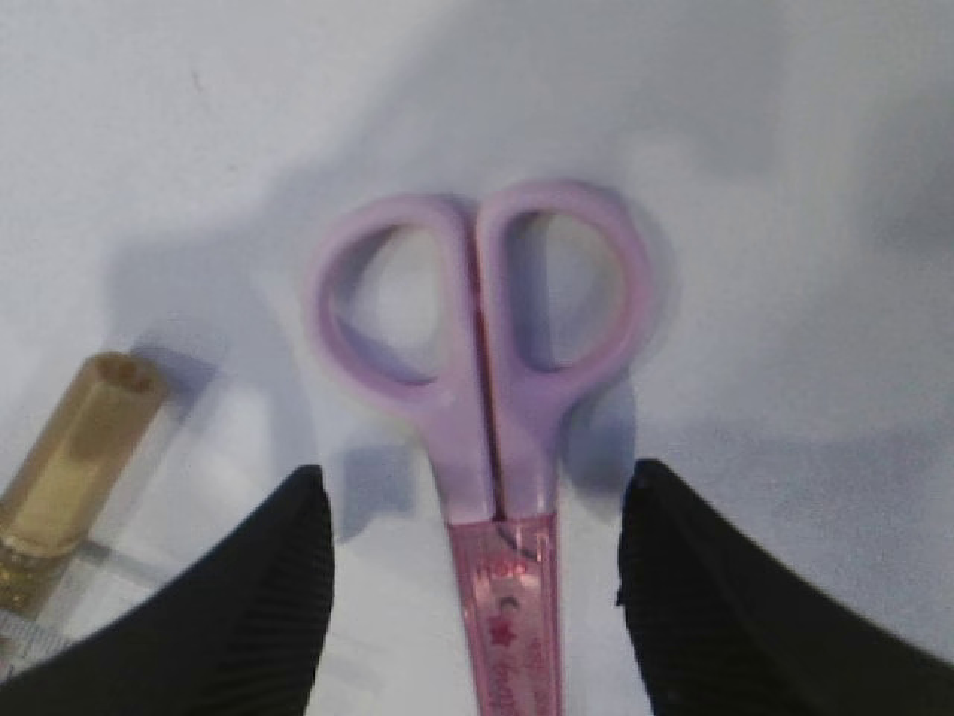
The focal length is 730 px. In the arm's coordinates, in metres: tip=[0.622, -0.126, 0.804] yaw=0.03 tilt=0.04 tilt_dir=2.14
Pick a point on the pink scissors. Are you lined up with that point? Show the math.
Pink scissors: pixel (500, 448)
Going straight down, the gripper lands at: (472, 484)
Gap right in the image ≈ 0.004 m
Gap up in the image ≈ 0.006 m
Image right, in the arm's axes = (cos(yaw), sin(yaw)) = (cos(0.03), sin(0.03)) = (1.000, 0.030)
Image up, in the arm's axes = (-sin(yaw), cos(yaw)) = (-0.030, 1.000)
Move = gap right · image right + gap up · image up = 0.004 · (1.000, 0.030) + 0.006 · (-0.030, 1.000) = (0.004, 0.006) m
Goal = tip + move = (0.622, -0.126) + (0.004, 0.006) = (0.626, -0.120) m
Distance to move = √(0.004² + 0.006²) = 0.007 m
Lined up (within 0.02 m)? 0.007 < 0.02, so yes
